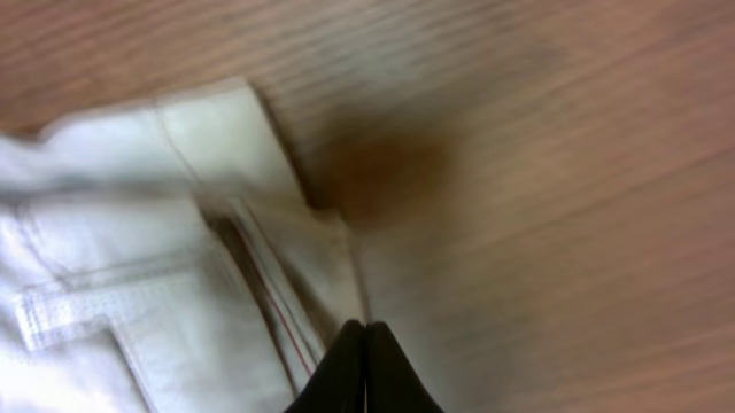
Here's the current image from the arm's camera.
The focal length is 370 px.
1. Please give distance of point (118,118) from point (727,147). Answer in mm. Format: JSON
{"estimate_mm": 201}
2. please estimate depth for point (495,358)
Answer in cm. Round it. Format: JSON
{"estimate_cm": 14}
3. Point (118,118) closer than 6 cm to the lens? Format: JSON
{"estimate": false}
